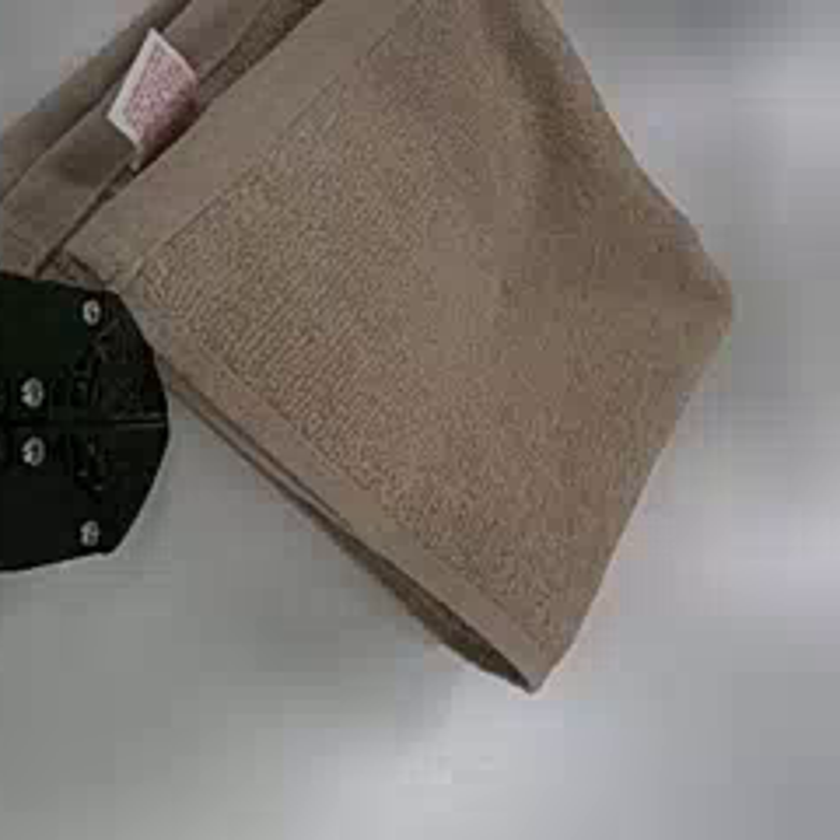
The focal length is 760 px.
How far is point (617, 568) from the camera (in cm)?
33.6
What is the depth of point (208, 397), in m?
0.205
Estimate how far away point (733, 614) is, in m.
0.396
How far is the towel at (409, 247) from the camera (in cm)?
27.3
